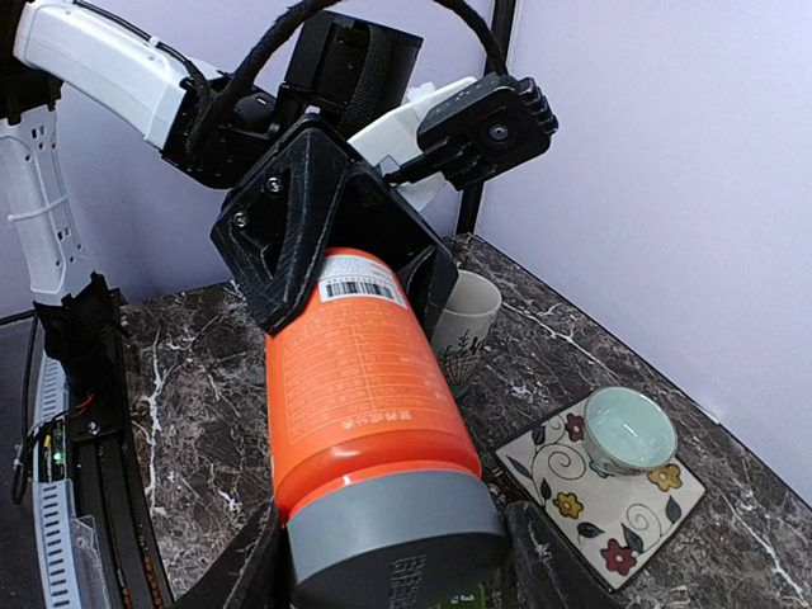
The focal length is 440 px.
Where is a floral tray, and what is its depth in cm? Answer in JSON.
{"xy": [615, 519], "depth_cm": 38.1}
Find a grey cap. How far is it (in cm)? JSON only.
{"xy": [401, 539], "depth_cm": 7.1}
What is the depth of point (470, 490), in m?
0.08
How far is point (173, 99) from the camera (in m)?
0.23
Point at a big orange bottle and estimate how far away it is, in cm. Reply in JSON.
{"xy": [390, 517], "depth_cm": 7.5}
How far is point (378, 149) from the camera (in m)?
0.19
